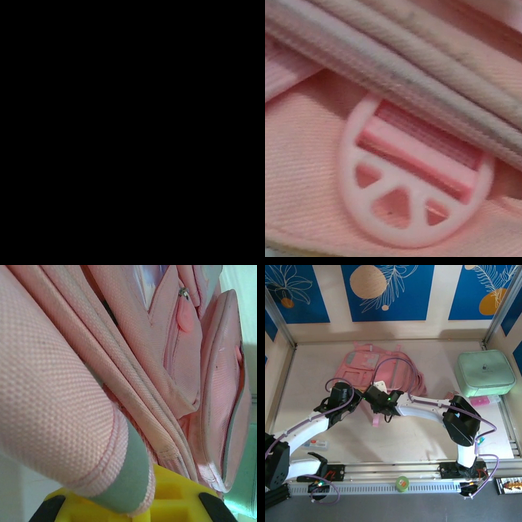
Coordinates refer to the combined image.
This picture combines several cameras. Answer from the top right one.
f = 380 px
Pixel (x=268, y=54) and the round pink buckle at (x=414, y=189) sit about 39 mm from each other.
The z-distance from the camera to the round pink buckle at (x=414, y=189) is 76 mm.
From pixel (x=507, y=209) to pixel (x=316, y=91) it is 47 mm.
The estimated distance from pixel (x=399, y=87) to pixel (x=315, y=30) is 18 mm.
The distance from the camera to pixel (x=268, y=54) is 78 mm.
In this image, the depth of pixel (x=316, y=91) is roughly 81 mm.
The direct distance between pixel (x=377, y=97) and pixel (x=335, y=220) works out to 26 mm.
